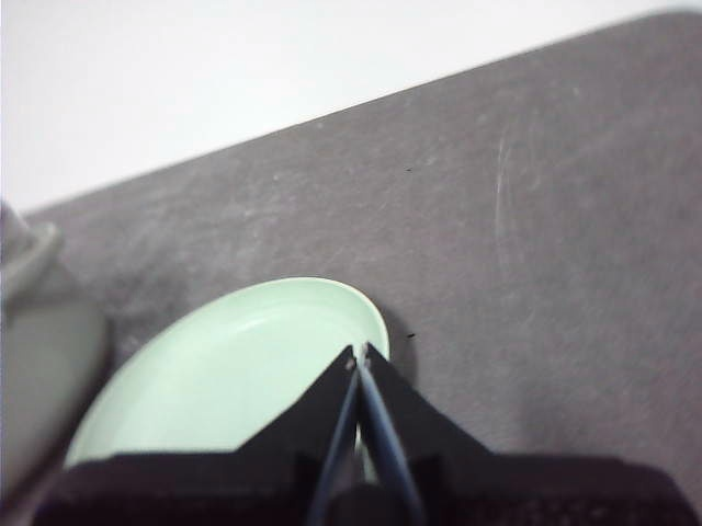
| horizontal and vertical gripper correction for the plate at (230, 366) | left: 8.9 cm, down: 12.0 cm |
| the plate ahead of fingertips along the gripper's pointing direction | 17.9 cm |
